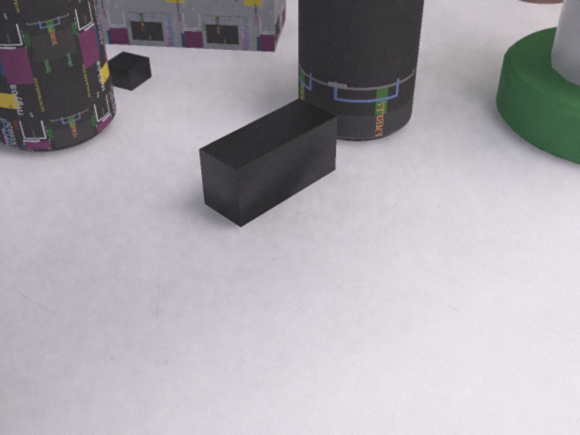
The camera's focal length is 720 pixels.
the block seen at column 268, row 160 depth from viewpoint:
374 mm
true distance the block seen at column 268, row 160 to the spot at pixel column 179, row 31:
220 mm
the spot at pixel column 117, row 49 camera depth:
557 mm
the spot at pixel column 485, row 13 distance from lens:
606 mm
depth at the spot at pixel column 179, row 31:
549 mm
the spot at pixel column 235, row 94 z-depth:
498 mm
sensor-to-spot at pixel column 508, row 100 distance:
450 mm
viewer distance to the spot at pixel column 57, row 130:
429 mm
